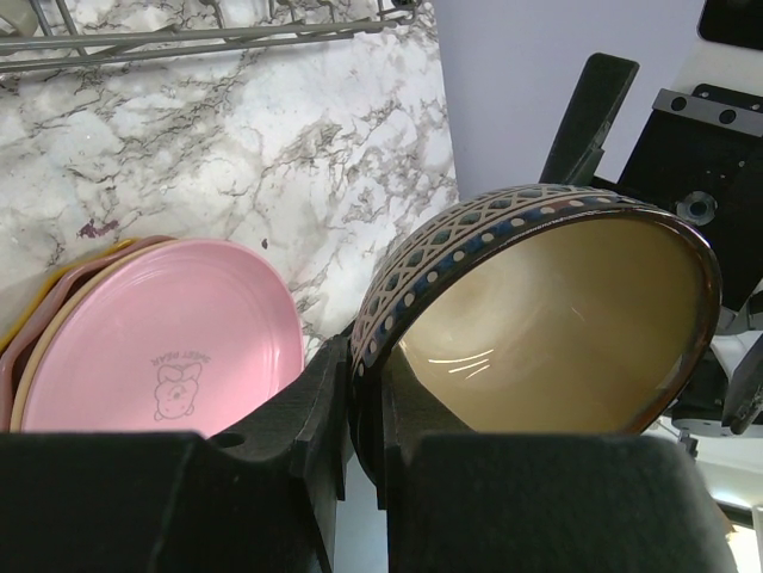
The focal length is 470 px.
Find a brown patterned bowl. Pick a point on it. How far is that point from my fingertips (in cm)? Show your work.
Where the fingertips would meet: at (364, 351), depth ≈ 14.9 cm
Brown patterned bowl: at (546, 307), depth ≈ 16.9 cm
Ahead = object depth − fingertip depth = 16.9 − 14.9 = 2.0 cm
Right of the fingertips ≈ 6.5 cm
Down from the fingertips ≈ -1.3 cm
Total distance = √(ahead² + right² + down²) = √(2.0² + 6.5² + (-1.3)²) = 6.9 cm
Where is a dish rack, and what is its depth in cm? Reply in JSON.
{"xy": [292, 20], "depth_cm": 42.6}
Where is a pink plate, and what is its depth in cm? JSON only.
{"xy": [184, 340], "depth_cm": 30.0}
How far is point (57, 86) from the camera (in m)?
0.268
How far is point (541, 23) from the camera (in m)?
0.653
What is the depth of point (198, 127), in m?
0.351
